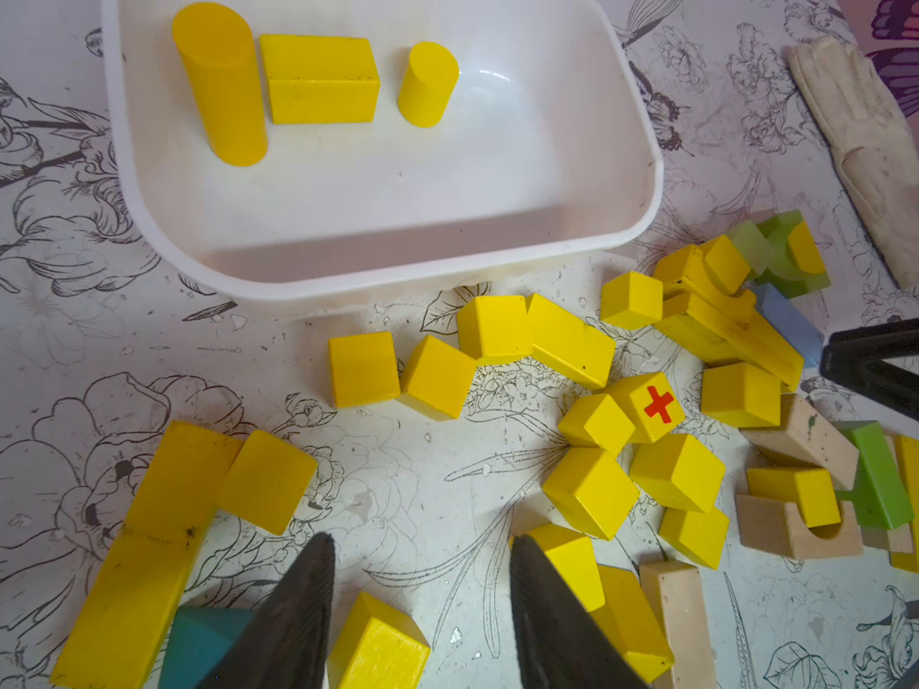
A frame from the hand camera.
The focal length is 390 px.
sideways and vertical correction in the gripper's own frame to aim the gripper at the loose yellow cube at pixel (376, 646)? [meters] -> left: 0.019, then down: 0.083
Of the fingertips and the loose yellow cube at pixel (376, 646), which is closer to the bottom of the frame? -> the loose yellow cube at pixel (376, 646)
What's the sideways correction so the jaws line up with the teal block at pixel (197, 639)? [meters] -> left: 0.088
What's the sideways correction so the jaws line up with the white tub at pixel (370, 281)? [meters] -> left: 0.021
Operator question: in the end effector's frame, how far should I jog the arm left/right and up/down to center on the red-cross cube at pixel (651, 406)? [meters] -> right: 0.125, then down: 0.040
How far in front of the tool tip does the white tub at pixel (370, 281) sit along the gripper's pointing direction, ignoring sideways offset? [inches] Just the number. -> 3.0
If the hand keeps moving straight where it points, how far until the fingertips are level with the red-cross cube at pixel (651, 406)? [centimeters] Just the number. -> 11.3
